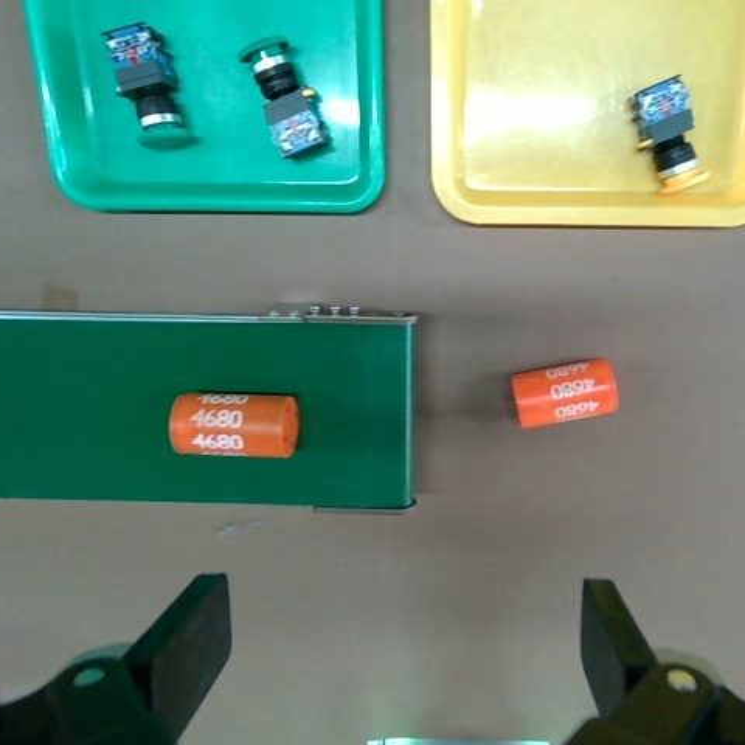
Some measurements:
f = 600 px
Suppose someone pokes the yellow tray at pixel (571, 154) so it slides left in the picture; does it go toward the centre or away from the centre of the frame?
Toward the centre.

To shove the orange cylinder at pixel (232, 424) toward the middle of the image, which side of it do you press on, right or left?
Left.

